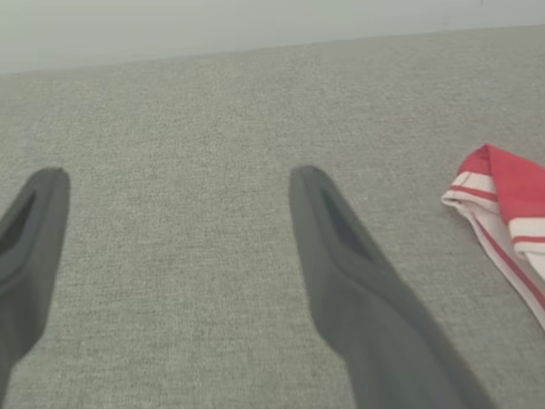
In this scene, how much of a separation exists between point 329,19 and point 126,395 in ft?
1.755

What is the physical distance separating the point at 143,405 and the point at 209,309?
0.049 metres

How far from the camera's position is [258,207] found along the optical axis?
0.296m

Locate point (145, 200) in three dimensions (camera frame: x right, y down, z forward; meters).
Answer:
(-0.070, -0.002, 0.304)

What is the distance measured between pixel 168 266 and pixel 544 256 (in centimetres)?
15.9

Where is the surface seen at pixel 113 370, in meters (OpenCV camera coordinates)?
(-0.064, 0.067, 0.226)

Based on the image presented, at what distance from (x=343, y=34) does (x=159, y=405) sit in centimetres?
54.2

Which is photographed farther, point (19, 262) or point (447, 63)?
point (447, 63)

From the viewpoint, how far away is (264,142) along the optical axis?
1.132 feet

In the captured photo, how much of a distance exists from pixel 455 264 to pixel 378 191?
0.057 metres

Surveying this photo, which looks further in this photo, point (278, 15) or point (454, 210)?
point (278, 15)

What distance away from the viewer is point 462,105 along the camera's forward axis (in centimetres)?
36.9

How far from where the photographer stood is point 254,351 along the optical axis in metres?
0.233

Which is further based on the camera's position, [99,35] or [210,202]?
[99,35]

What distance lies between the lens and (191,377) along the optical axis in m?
0.224

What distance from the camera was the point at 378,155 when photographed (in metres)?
0.328

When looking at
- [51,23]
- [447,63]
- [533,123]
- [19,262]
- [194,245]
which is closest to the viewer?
[19,262]

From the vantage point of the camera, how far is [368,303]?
3.09 inches

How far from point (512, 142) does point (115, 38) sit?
47.2 cm

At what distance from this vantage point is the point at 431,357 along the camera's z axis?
71mm

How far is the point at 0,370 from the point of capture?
74 millimetres

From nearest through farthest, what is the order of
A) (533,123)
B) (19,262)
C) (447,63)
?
(19,262)
(533,123)
(447,63)

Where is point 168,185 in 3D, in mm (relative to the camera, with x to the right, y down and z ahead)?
(-59, -11, 315)
